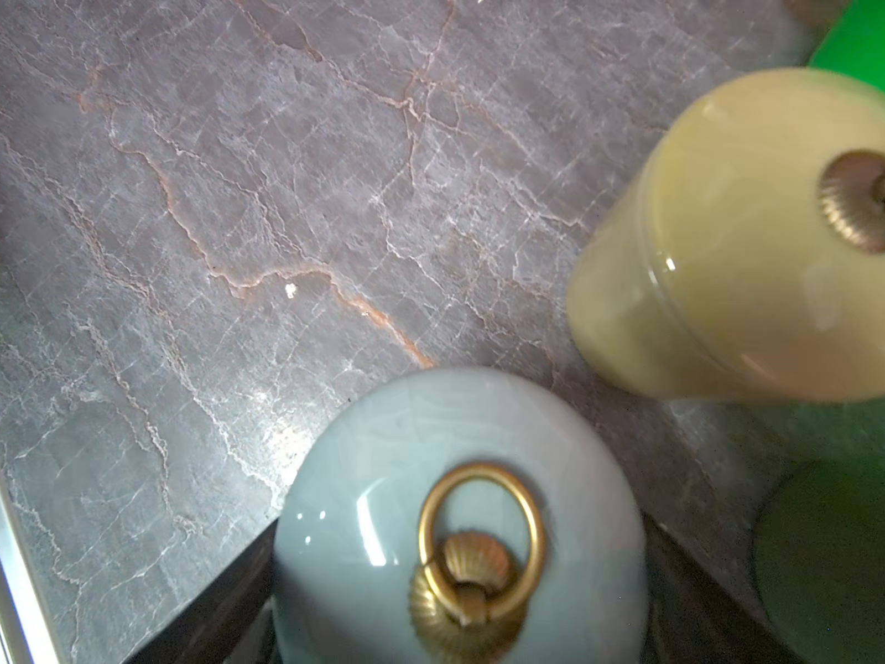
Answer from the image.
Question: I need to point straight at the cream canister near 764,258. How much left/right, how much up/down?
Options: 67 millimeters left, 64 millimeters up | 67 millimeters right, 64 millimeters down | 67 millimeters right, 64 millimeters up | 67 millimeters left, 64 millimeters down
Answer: 67 millimeters right, 64 millimeters up

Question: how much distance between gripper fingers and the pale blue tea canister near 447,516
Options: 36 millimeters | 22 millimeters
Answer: 36 millimeters

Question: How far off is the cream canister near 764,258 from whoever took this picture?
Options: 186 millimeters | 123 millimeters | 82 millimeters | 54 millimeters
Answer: 82 millimeters

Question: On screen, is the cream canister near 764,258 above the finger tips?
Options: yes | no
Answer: yes

